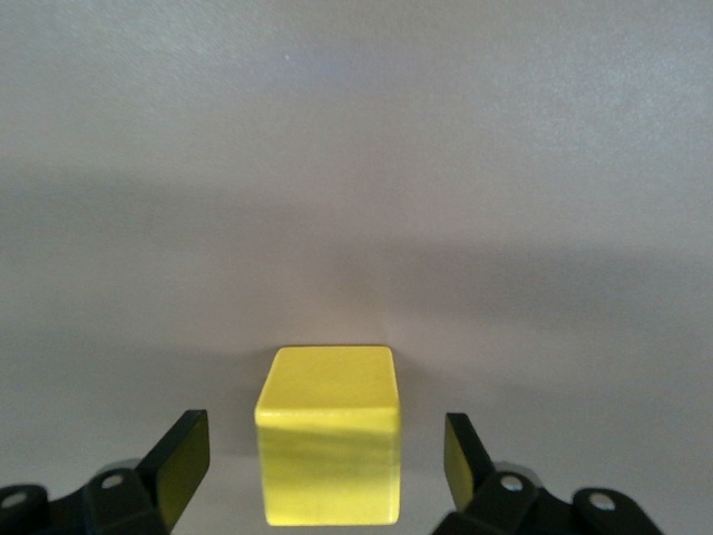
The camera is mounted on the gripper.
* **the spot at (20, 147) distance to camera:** 0.170m
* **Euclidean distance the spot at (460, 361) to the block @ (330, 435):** 0.075m
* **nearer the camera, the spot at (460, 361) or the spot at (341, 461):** the spot at (341, 461)
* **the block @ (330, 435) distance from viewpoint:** 0.153m
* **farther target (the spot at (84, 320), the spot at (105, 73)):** the spot at (84, 320)
